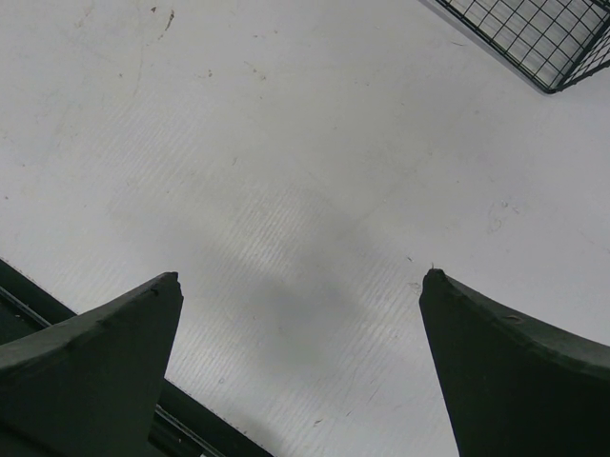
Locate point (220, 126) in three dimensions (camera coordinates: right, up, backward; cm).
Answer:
(-6.7, 8.1, -32.5)

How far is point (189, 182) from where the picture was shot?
32.2cm

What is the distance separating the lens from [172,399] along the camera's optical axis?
0.312 metres

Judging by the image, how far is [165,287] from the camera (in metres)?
0.131

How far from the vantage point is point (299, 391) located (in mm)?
310

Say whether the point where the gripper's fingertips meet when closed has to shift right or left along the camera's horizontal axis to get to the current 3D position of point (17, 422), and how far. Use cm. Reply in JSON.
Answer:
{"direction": "left", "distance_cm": 4.4}

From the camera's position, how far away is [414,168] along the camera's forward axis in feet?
1.052

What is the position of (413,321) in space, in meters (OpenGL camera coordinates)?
(0.082, -0.071, -0.313)

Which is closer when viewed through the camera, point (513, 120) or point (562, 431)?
point (562, 431)

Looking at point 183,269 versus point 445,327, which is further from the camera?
point 183,269

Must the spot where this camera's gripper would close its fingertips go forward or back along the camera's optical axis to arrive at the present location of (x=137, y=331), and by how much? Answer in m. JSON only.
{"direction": "back", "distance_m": 0.040}

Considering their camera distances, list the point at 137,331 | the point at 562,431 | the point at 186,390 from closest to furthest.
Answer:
the point at 562,431, the point at 137,331, the point at 186,390

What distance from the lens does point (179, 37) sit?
13.01 inches

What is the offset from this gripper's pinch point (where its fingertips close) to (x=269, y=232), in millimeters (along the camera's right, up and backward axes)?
(-26, 16, -169)

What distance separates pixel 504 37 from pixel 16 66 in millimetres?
393

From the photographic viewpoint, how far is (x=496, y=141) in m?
0.321

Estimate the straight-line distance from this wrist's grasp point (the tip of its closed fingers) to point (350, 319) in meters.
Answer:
0.175

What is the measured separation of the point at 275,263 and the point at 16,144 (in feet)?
0.752

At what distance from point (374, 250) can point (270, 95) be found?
0.147 meters

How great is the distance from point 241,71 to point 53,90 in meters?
0.153

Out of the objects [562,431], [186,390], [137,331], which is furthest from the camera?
[186,390]

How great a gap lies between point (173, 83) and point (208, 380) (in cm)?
23.5

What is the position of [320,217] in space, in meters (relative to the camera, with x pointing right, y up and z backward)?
(0.012, 0.008, -0.319)

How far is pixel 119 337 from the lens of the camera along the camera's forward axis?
0.098 meters

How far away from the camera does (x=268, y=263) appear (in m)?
0.317

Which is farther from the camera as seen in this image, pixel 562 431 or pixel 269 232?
pixel 269 232

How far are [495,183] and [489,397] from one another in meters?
0.258
